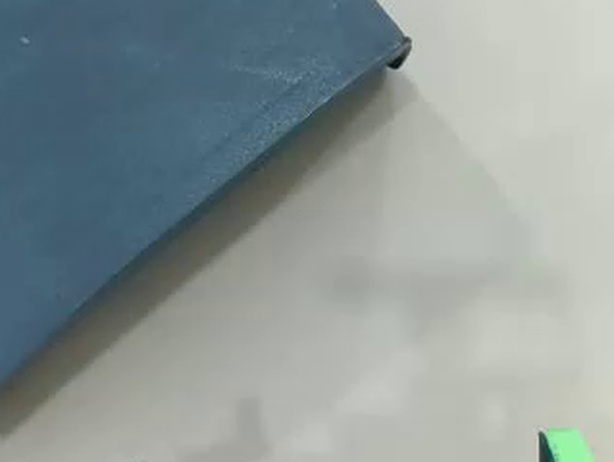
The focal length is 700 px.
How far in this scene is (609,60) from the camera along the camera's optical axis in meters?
0.241

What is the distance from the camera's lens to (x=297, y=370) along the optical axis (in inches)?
9.77

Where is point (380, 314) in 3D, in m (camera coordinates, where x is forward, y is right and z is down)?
(0.245, 0.026, 0.030)

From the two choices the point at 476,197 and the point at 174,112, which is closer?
the point at 174,112

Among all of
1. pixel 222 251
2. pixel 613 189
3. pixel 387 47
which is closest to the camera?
pixel 387 47

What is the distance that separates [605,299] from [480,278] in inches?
1.80

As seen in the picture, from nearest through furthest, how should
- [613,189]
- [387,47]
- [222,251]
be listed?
1. [387,47]
2. [613,189]
3. [222,251]

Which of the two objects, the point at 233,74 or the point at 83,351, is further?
the point at 83,351

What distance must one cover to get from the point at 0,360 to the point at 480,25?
0.206 m

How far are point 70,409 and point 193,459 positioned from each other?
0.056 m

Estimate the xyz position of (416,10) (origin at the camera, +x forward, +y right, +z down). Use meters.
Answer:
(0.259, 0.042, -0.085)

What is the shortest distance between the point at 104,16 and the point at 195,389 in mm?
137

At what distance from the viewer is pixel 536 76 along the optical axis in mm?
246

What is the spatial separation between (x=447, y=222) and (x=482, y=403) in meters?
0.065

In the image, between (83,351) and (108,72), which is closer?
(108,72)

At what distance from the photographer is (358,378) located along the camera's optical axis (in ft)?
0.799

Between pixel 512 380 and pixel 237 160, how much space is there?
0.121 m

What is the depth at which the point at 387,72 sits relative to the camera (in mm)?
257

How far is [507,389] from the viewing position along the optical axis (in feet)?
0.762

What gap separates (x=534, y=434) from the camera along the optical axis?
228mm

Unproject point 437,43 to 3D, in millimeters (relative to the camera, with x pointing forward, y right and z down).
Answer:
(255, 49, -71)

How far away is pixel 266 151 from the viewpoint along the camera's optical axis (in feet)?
0.644

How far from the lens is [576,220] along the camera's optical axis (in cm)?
23.6
